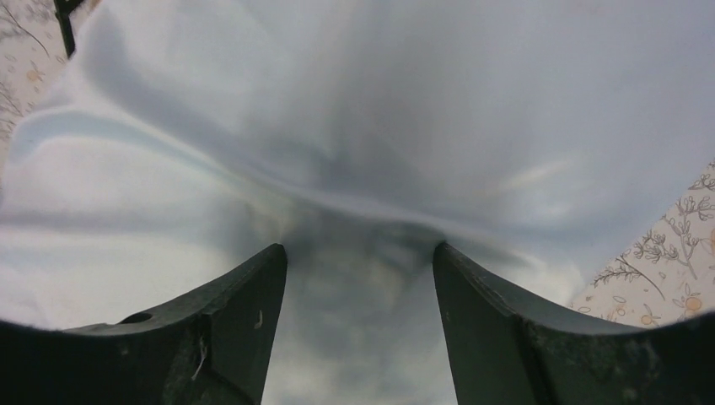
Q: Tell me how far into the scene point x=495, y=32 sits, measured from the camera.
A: 14.3 cm.
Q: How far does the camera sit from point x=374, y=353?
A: 16.3 cm.
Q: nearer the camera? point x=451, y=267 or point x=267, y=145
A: Point x=451, y=267.
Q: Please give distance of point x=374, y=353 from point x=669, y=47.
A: 17.6 cm.
